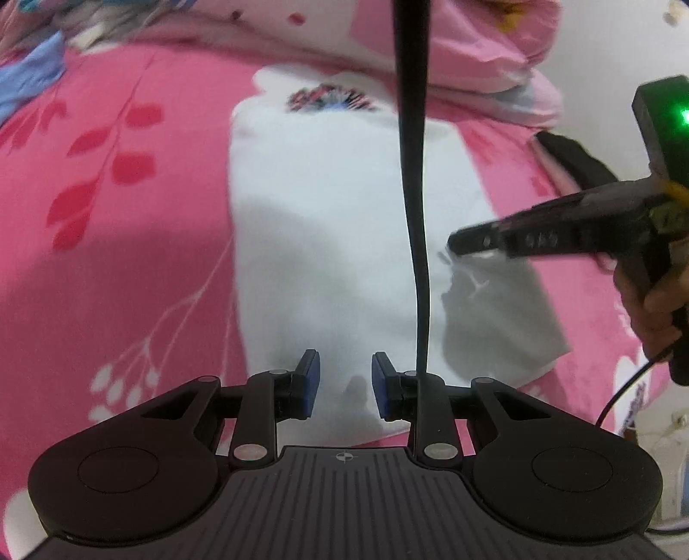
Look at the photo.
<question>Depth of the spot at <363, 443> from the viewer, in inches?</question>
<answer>Around 7.0 in</answer>
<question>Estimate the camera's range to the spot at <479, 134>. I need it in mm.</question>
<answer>Around 444 mm</answer>
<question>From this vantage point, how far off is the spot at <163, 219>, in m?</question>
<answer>Around 0.213 m</answer>
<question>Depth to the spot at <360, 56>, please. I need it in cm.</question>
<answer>Around 34.9 cm</answer>
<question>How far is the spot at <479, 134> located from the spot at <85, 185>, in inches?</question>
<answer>Around 20.5 in</answer>
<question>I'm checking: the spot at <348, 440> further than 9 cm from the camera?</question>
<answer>Yep</answer>
